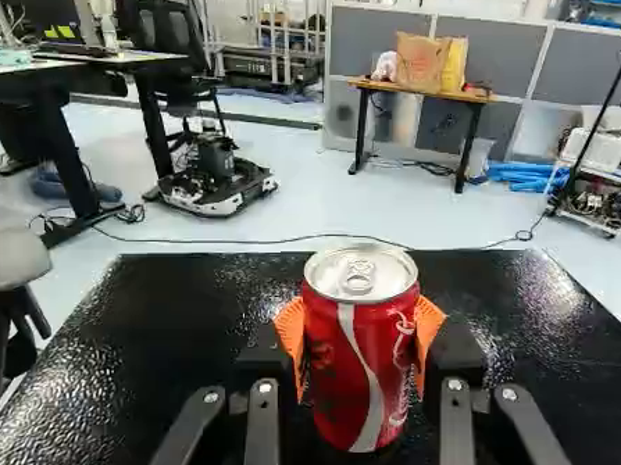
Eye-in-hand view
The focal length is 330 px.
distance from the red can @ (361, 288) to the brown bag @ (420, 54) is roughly 2268 mm
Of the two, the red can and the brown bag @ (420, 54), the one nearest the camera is the red can.
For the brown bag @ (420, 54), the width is 286 mm.
